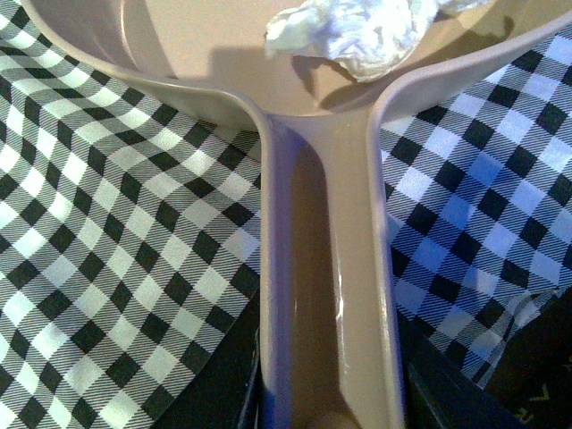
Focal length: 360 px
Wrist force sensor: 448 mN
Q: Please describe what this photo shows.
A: A shiny beige dustpan with a crumpled white piece of paper or tissue in it is seen from close up, with its handle pointing toward the bottom of the view. Beneath it is a wrinkled black and white checked cloth. Dark shapes show at the bottom edge and in the lower right corner.
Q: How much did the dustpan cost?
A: I can't tell the dustpan's price from this photo.
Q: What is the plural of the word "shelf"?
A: Shelves
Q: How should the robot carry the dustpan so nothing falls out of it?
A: Grip it firmly by the handle and keep the pan level while moving it slowly.
Q: Find the depth of the dustpan handle @ column 327, row 268. I need it in centimetres. Leave out the unit.
A: 8.9
Q: How far is pixel column 274, row 241 from where the picture was taken (centimetres)? Leave out the unit.
A: 8.0
Q: how far is it pixel column 274, row 241 to the dustpan handle @ column 327, row 268
I need it in centimetres. Leave out the unit.
A: 1.8
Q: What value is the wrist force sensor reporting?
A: The wrist force sensor reads 448 mN.
